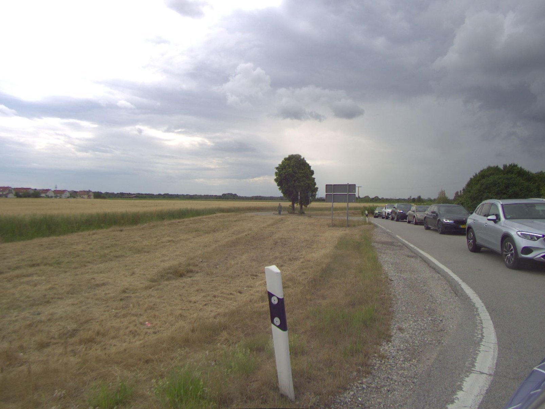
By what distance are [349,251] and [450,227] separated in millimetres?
8303

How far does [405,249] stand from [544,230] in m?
4.43

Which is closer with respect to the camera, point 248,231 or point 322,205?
point 248,231

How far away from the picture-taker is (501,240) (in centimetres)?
860

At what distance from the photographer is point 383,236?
15579 millimetres

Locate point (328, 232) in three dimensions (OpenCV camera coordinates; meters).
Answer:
(2.98, 1.46, 18.07)

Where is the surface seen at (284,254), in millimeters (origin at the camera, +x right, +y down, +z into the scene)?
(355, 1436, 10214)

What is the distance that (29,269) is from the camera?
7.71m

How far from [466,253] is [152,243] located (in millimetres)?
10639

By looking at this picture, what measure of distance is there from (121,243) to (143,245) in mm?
937

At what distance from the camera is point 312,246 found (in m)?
12.2

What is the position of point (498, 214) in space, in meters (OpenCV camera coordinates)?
(5.98, 0.25, 8.94)

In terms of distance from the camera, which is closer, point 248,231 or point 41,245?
point 41,245

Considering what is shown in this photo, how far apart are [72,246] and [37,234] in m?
4.87

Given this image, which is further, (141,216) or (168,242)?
(141,216)

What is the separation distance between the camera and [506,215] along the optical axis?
867 cm

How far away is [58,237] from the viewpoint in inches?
532

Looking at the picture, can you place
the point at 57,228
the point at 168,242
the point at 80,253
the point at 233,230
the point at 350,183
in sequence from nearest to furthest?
the point at 80,253
the point at 168,242
the point at 57,228
the point at 233,230
the point at 350,183

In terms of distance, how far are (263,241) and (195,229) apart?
6354 mm

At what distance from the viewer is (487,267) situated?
7.92 meters

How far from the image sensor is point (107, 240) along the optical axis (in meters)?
13.3

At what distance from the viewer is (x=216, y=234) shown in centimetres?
1649

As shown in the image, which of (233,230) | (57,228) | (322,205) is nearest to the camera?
(57,228)
